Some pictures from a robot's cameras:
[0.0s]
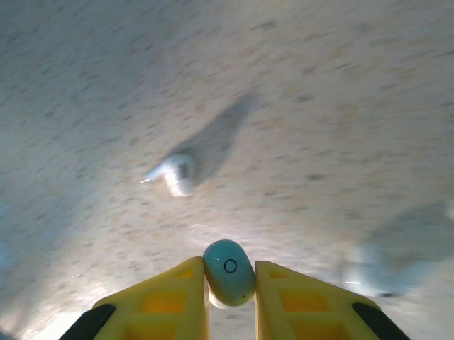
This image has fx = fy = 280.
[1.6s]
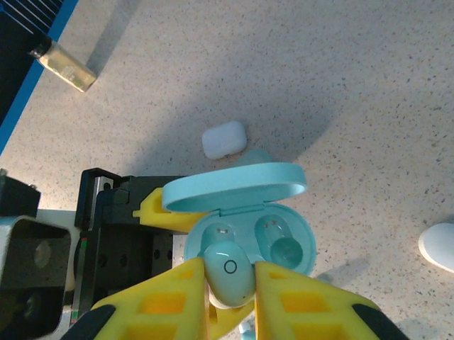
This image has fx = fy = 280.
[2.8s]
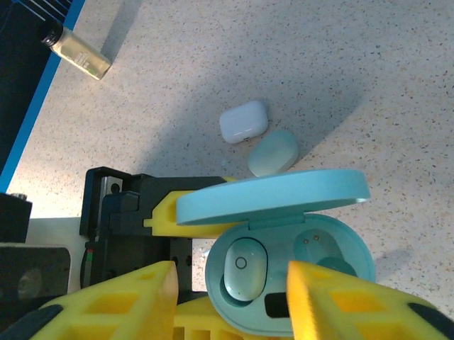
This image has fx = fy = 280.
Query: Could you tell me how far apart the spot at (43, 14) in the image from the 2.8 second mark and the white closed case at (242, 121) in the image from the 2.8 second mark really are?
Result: It comes to 57.9 cm.
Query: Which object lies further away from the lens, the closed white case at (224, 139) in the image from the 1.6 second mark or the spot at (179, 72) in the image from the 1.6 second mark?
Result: The spot at (179, 72) in the image from the 1.6 second mark, by depth.
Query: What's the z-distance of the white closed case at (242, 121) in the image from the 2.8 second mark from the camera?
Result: Estimated at 33.3 cm.
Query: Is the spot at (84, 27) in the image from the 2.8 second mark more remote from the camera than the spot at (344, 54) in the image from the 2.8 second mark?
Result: Yes.
